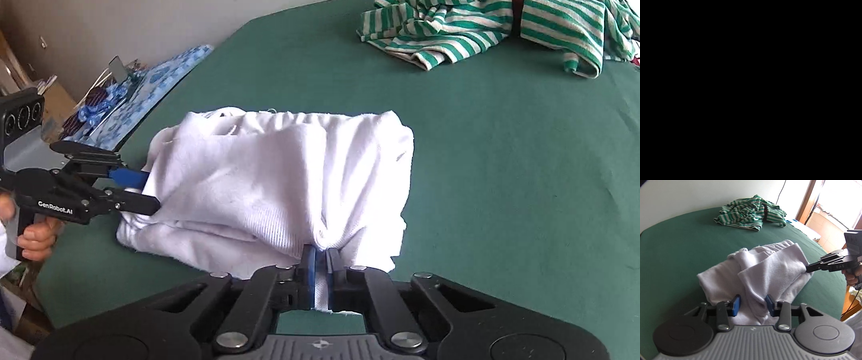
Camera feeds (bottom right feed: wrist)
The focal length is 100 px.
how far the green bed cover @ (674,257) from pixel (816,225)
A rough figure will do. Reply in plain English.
They're about 2.94 m apart.
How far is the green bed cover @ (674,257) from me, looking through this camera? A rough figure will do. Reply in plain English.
The camera is 0.22 m from the green bed cover @ (674,257).
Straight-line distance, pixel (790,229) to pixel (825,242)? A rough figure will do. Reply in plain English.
Somewhere around 2.40 m.
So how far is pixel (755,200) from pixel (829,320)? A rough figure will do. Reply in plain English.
Just about 0.55 m.
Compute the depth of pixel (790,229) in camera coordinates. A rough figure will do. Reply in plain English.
It's 0.52 m away.
